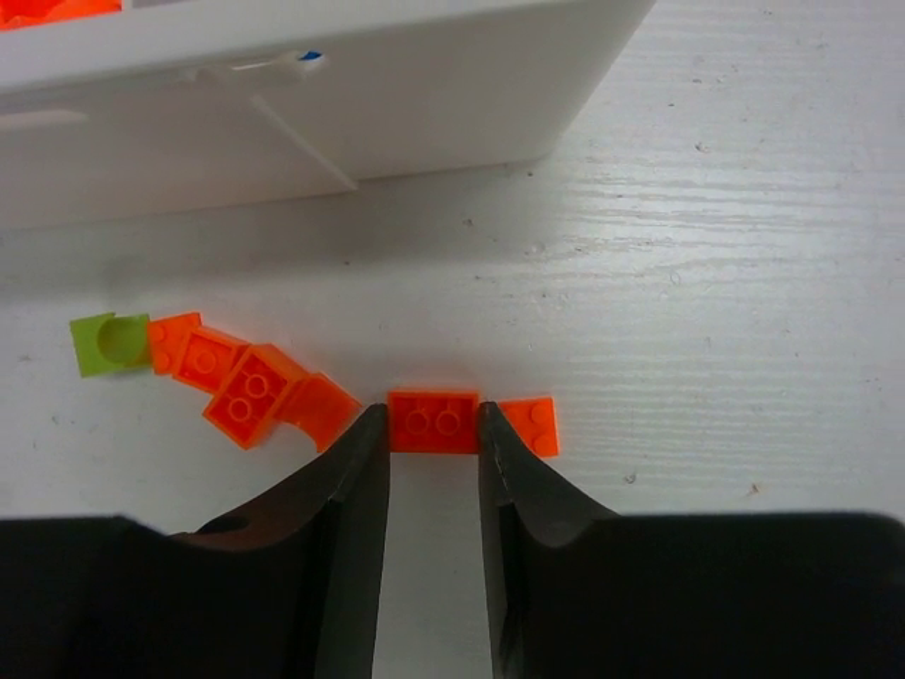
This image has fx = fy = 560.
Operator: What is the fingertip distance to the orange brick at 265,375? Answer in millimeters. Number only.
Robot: 46
